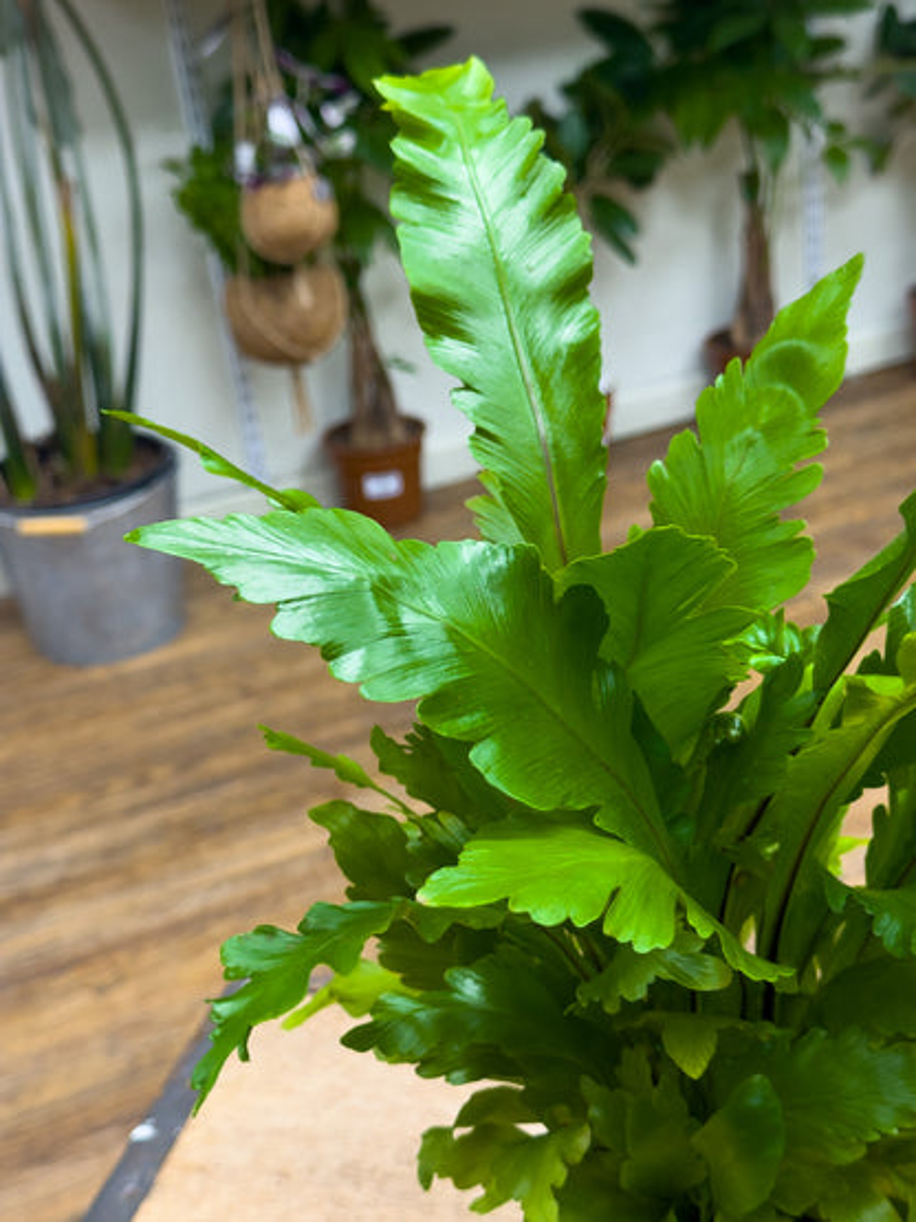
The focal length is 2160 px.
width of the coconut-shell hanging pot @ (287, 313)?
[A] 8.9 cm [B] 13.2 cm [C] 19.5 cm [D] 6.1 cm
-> [B] 13.2 cm
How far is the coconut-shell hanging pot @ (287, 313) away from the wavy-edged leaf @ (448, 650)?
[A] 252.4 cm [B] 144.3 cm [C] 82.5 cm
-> [B] 144.3 cm
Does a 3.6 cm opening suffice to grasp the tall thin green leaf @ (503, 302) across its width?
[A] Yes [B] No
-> [B] No
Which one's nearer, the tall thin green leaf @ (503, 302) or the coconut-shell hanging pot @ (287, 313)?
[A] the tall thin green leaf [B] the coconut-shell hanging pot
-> [A] the tall thin green leaf
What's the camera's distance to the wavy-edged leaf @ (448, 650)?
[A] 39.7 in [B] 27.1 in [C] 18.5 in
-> [A] 39.7 in
